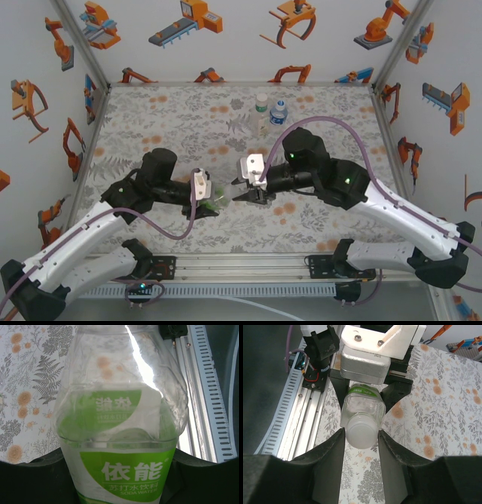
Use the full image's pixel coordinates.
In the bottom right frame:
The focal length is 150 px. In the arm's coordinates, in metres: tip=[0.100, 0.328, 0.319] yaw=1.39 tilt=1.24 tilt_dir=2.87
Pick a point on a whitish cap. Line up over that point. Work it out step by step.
Whitish cap: pixel (360, 431)
Going straight down, the gripper lands at: (361, 432)
Gap right in the image ≈ 0.000 m
Gap up in the image ≈ 0.001 m
Image right, in the arm's axes = (cos(yaw), sin(yaw)) = (cos(1.39), sin(1.39)) = (0.180, 0.984)
Image up, in the arm's axes = (-sin(yaw), cos(yaw)) = (-0.984, 0.180)
Move = gap right × image right + gap up × image up = 0.000 × (0.180, 0.984) + 0.001 × (-0.984, 0.180) = (-0.001, 0.000) m
New position = tip + move = (0.100, 0.328) + (-0.001, 0.000) = (0.099, 0.328) m
Distance to move = √((-0.001)² + 0.000²) = 0.001 m
Lined up before the move (within 0.02 m)? 0.001 < 0.02, so yes
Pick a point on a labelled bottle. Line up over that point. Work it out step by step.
Labelled bottle: pixel (363, 404)
Going straight down, the gripper lands at: (361, 432)
Gap right in the image ≈ 0.006 m
Gap up in the image ≈ 0.037 m
Image right, in the arm's axes = (cos(yaw), sin(yaw)) = (cos(1.39), sin(1.39)) = (0.180, 0.984)
Image up, in the arm's axes = (-sin(yaw), cos(yaw)) = (-0.984, 0.180)
Move = gap right × image right + gap up × image up = 0.006 × (0.180, 0.984) + 0.037 × (-0.984, 0.180) = (-0.035, 0.013) m
New position = tip + move = (0.100, 0.328) + (-0.035, 0.013) = (0.065, 0.341) m
Distance to move = √((-0.035)² + 0.013²) = 0.037 m
Lined up before the move (within 0.02 m)? 0.037 ≥ 0.02, so no
